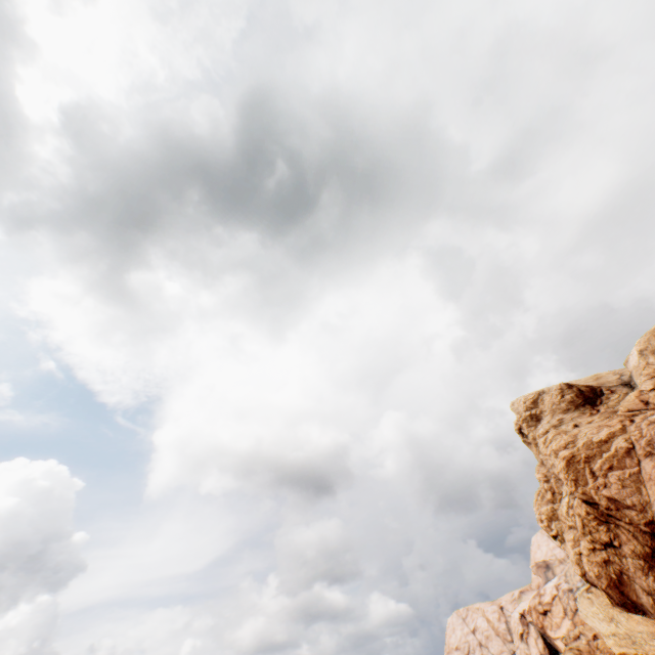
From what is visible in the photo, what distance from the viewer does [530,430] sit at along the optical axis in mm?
38188

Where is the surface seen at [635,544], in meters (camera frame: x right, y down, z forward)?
(20.81, 14.71, 22.16)

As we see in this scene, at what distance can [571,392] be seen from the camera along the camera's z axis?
1423 inches

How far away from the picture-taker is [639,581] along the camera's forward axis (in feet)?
72.3

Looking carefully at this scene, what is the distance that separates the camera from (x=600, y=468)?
2408 cm

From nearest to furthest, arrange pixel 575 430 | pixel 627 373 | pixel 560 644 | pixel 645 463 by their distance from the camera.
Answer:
pixel 645 463
pixel 575 430
pixel 627 373
pixel 560 644

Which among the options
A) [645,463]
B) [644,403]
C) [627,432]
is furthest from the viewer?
[644,403]

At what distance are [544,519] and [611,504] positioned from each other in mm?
9015

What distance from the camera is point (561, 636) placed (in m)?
74.8

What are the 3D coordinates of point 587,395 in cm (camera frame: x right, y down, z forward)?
(2803, 733, 3525)

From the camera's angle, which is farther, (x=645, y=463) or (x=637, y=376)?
(x=637, y=376)

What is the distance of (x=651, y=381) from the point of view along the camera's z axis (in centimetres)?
2933

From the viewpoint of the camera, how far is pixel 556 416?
36.0 meters

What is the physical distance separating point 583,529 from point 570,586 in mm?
81522

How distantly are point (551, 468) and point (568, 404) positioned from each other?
855 centimetres

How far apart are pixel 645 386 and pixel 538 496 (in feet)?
45.7

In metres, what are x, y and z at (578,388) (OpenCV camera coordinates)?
(27.67, 6.71, 36.06)

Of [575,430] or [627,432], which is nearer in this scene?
[627,432]

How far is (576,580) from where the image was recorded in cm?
7819

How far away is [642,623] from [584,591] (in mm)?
10662

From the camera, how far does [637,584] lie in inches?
872

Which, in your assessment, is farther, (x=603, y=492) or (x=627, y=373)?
(x=627, y=373)

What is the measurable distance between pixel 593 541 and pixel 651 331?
20.5 m
